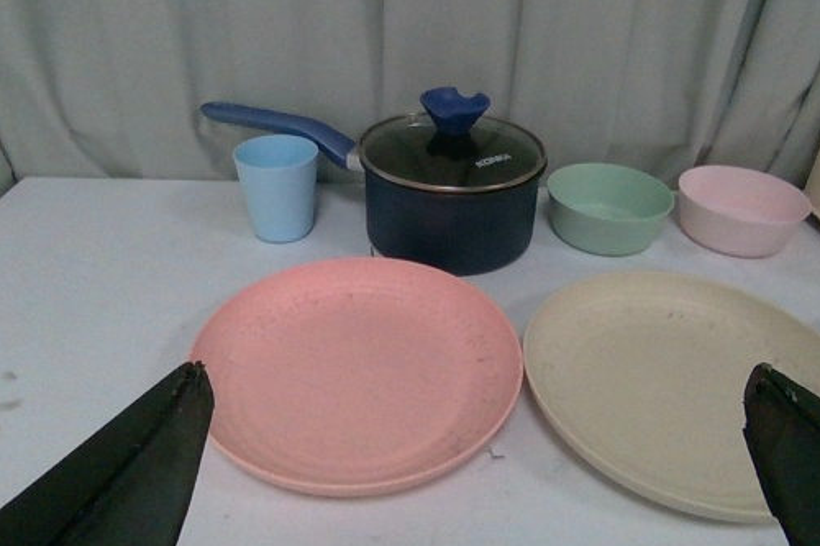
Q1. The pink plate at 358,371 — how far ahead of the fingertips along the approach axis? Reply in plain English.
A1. I'd say 0.273 m.

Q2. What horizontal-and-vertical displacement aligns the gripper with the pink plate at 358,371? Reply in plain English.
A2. The offset is 0.042 m left and 0.247 m down.

